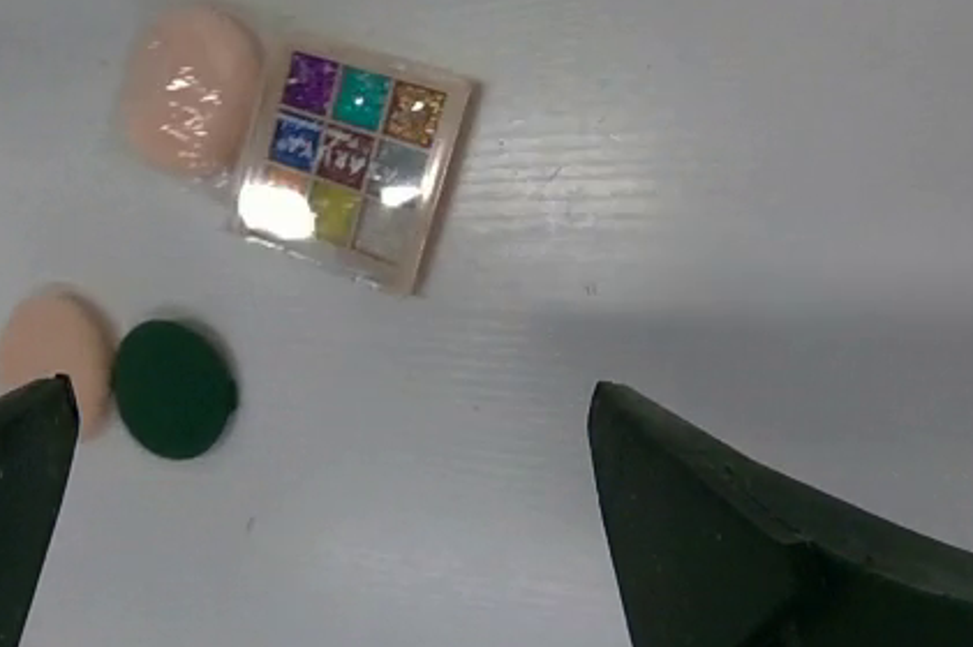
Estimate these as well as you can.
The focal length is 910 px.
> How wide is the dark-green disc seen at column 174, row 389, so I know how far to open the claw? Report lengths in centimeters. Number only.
5.1
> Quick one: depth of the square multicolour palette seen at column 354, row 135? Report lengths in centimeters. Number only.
29.0
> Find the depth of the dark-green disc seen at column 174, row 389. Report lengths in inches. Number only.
12.8
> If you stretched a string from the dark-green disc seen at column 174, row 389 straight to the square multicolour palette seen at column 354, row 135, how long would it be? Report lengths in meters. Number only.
0.113
